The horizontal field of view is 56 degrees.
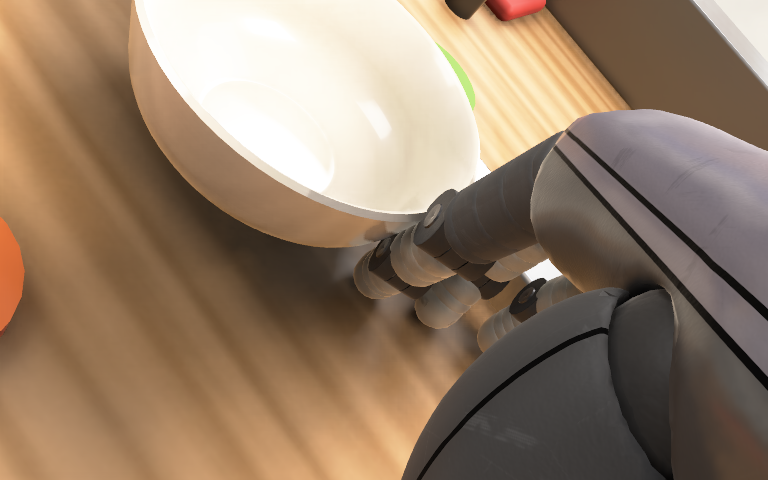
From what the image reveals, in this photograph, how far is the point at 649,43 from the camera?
0.388 m

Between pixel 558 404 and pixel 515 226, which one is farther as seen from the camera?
pixel 515 226

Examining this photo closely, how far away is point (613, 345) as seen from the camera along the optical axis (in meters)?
0.076

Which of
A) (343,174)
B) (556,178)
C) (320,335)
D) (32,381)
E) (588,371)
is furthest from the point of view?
(343,174)

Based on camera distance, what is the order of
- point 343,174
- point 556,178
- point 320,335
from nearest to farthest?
1. point 556,178
2. point 320,335
3. point 343,174

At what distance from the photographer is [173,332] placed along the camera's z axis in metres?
0.164

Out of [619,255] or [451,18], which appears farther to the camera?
[451,18]

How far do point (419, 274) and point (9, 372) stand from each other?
0.090m

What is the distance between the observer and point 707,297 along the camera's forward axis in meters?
0.068

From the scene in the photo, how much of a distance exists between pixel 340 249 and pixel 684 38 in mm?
262

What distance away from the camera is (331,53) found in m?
0.229

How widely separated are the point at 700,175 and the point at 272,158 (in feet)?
0.450

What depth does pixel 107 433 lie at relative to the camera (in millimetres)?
143

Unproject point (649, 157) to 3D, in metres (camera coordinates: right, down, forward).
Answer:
(0.035, -0.011, 0.094)

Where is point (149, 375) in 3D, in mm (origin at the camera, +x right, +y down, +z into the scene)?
(-50, 29, 155)

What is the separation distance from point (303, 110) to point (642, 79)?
24.6 cm

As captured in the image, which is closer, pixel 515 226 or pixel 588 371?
pixel 588 371

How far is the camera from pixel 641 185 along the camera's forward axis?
0.298 feet

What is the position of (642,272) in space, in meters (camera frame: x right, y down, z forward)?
(0.029, 0.004, 0.082)

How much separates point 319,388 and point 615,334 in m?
0.113

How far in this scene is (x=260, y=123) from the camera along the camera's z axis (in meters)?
0.207

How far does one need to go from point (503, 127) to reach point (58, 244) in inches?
7.81

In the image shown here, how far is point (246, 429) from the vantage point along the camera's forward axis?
0.162 meters
